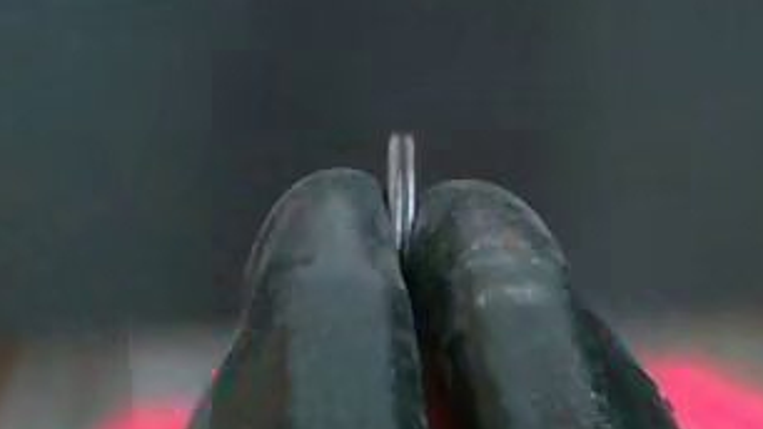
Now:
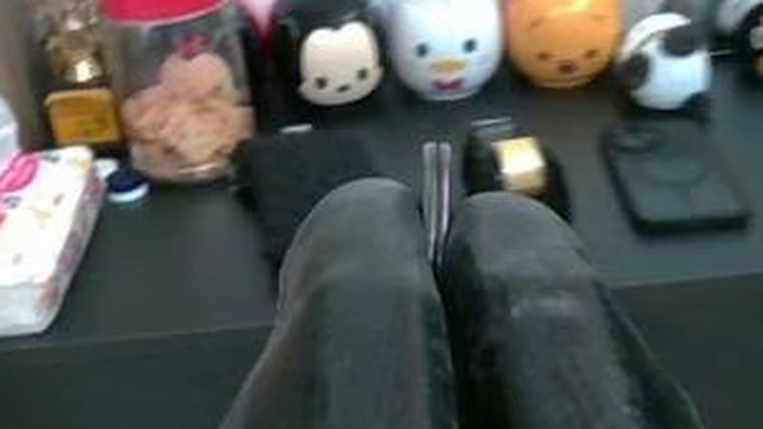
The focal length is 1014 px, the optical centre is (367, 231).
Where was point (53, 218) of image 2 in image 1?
out of view
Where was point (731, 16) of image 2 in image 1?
out of view
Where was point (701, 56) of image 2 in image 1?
out of view
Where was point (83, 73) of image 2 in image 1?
out of view
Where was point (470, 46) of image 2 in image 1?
out of view
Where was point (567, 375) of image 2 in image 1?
on the gripper
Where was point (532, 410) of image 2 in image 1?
on the gripper
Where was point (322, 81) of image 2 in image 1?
out of view
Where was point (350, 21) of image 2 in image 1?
out of view
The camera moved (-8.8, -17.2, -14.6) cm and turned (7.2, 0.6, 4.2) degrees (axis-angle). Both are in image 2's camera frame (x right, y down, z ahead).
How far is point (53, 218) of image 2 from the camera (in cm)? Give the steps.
Same point in image 1: out of view, so can't triangulate
Estimated depth ≈ 67.5 cm
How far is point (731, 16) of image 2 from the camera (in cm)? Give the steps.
Same point in image 1: out of view, so can't triangulate
Estimated depth ≈ 90.1 cm
